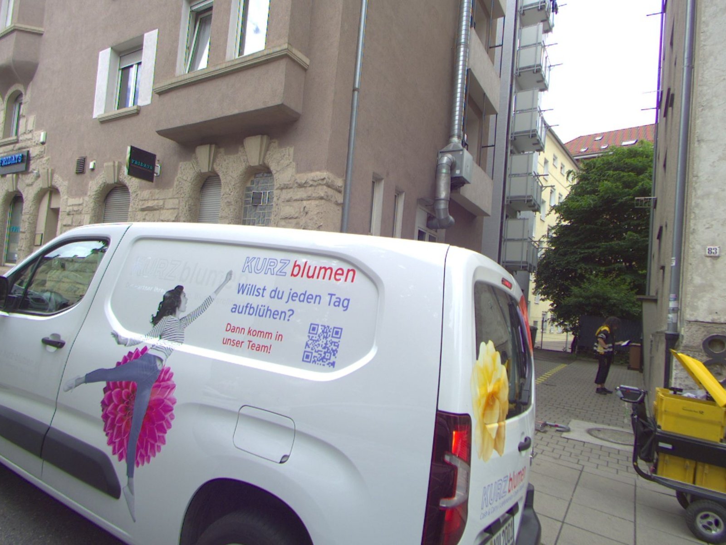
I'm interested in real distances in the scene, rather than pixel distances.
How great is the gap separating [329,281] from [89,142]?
1279 cm

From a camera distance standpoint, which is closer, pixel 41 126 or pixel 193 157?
pixel 193 157

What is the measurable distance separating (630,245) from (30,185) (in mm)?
23108

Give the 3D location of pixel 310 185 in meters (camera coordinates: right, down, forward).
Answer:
(-0.92, -1.44, 7.78)

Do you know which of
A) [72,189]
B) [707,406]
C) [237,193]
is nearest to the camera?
[707,406]

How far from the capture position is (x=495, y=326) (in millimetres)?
1815

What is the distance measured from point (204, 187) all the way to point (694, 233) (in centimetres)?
865

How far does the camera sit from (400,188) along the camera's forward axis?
32.8 ft

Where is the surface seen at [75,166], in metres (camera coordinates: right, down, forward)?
(-7.92, -2.79, 12.21)

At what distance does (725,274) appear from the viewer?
190 inches

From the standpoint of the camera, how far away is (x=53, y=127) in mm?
13038

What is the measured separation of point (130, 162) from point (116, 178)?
1.76 m

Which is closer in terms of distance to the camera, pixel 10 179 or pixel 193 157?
pixel 193 157

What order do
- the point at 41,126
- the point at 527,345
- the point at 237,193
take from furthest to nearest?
the point at 41,126, the point at 237,193, the point at 527,345

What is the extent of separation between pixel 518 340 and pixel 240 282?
1333 mm

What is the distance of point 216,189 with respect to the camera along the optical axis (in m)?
9.57

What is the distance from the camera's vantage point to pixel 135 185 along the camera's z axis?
1062 centimetres

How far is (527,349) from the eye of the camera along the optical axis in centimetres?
209

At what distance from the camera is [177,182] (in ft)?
32.2

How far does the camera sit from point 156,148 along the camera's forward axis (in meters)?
10.4

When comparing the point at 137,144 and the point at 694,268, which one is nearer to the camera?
the point at 694,268

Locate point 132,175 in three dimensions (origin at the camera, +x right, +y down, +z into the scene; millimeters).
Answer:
(-5117, -2052, 9861)

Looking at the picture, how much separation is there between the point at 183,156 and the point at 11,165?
27.0ft
